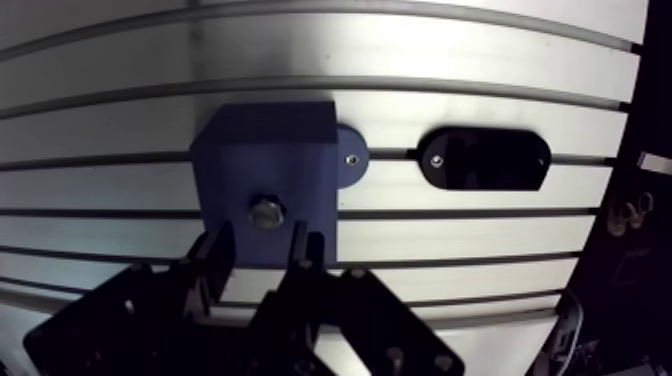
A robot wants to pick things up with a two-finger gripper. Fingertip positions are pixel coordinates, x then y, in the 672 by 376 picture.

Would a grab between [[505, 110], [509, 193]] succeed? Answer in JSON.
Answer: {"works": true}

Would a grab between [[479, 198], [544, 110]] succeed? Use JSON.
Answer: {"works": true}

